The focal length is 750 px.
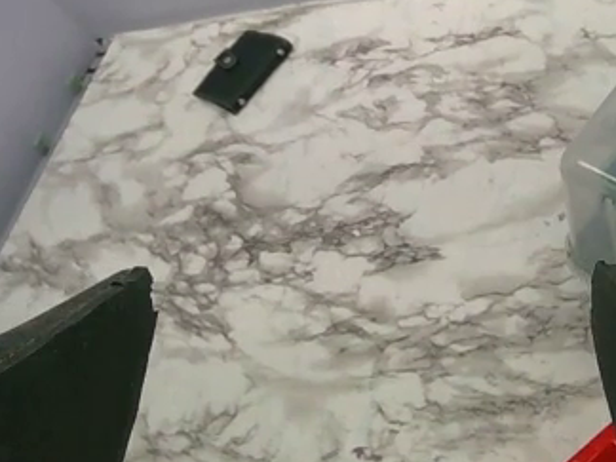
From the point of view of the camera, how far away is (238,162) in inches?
31.51

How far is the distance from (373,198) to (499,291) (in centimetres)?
16.0

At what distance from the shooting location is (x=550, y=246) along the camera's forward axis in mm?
582

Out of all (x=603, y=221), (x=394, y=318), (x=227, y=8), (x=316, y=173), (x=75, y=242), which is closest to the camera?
(x=603, y=221)

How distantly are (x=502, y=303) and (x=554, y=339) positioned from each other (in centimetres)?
5.2

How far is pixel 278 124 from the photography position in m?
0.80

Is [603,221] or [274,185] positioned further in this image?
[274,185]

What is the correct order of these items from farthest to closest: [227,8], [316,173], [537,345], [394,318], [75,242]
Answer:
1. [227,8]
2. [75,242]
3. [316,173]
4. [394,318]
5. [537,345]

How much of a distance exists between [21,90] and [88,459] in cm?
96.2

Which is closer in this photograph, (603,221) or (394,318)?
(603,221)

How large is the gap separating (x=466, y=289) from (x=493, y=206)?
8.0 cm

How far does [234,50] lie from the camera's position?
2.896 feet

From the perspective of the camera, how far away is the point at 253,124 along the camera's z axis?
2.691ft

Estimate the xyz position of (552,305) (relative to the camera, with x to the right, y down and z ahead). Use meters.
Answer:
(0.187, 0.057, 0.557)

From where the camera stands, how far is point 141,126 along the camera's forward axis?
91.1 centimetres

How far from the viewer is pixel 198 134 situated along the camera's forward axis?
2.807 ft

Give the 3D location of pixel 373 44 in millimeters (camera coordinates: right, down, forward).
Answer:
(71, -202, 798)

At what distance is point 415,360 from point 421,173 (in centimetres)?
18.0

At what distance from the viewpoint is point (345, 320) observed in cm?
63.9

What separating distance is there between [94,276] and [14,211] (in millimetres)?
221

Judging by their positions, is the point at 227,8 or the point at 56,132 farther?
the point at 56,132

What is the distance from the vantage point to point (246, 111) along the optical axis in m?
0.84

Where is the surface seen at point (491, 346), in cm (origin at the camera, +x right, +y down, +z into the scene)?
(14.1, 8.9, 56.5)
